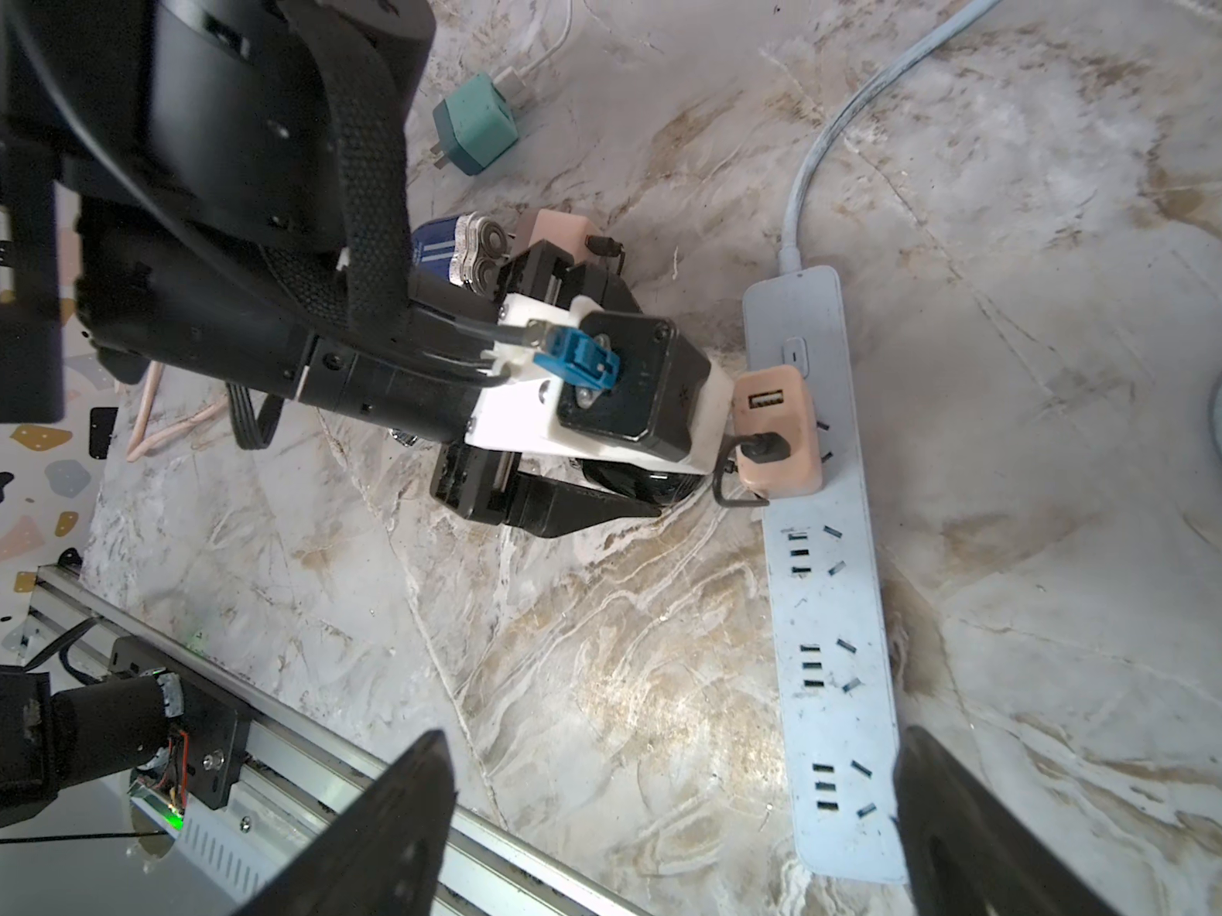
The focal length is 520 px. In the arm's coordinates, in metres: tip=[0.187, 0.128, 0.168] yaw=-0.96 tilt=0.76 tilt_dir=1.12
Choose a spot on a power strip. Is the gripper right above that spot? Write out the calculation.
Power strip: pixel (828, 644)
Going straight down, the gripper lands at: (810, 651)
Offset right in the picture ≈ 0.007 m
Offset up in the picture ≈ 0.003 m
Picture right, in the arm's axes = (cos(yaw), sin(yaw)) = (cos(-0.96), sin(-0.96)) = (0.574, -0.819)
Picture up, in the arm's axes = (-sin(yaw), cos(yaw)) = (0.819, 0.574)
Move = offset right * picture right + offset up * picture up = 0.007 * (0.574, -0.819) + 0.003 * (0.819, 0.574) = (0.006, -0.004) m
Target = tip + move = (0.187, 0.128) + (0.006, -0.004) = (0.193, 0.124) m
Distance to move = sqrt(0.006^2 + (-0.004)^2) = 0.007 m
Lined up (within 0.02 m)? 0.007 < 0.02, so yes
